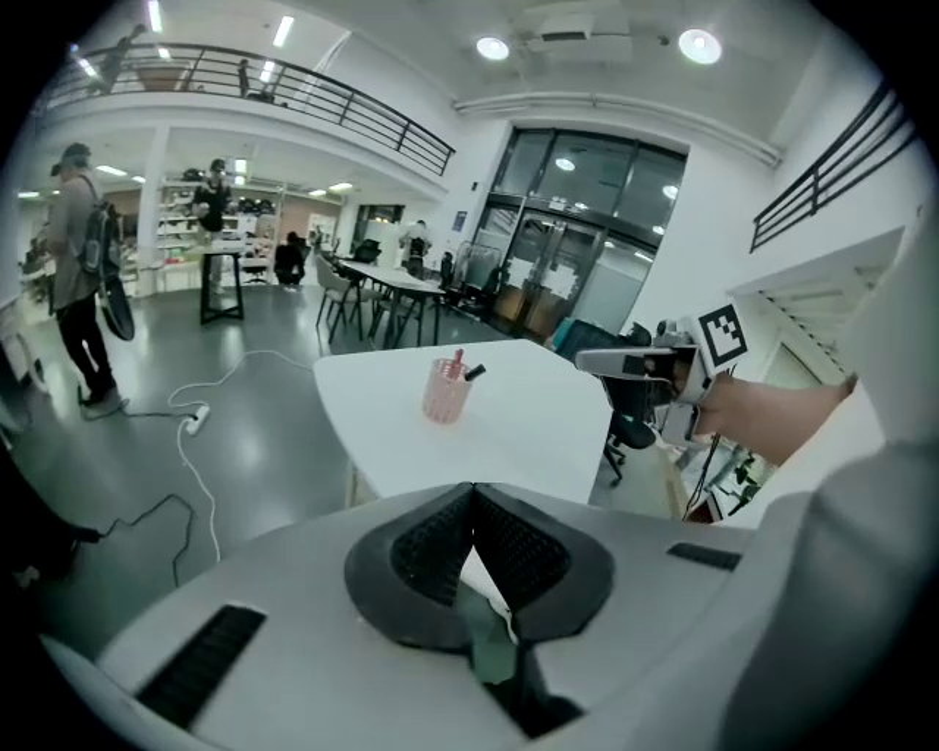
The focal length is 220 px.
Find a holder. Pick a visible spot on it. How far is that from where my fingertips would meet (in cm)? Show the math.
Where the fingertips would meet: pixel (487, 477), depth ~ 11.0 cm
Holder: pixel (443, 393), depth ~ 40.6 cm
Forward = object depth - fingertip depth = 40.6 - 11.0 = 29.6 cm
Right of the fingertips ~ -6.1 cm
Down from the fingertips ~ -2.0 cm
Distance = sqrt(forward**2 + right**2 + down**2) = sqrt(29.6**2 + (-6.1)**2 + (-2.0)**2) = 30.3 cm
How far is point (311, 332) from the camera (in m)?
2.04
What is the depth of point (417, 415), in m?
0.42
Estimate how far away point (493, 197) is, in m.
3.93
